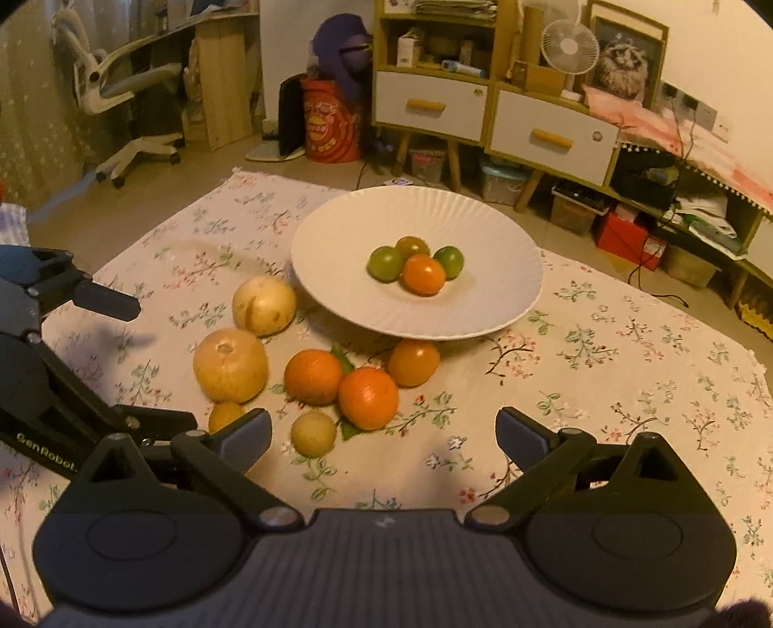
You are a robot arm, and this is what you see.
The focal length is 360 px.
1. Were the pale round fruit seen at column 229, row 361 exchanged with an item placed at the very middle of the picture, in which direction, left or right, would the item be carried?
Left
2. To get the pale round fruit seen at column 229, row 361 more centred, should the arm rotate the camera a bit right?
No
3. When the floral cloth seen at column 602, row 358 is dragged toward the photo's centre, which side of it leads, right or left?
Left
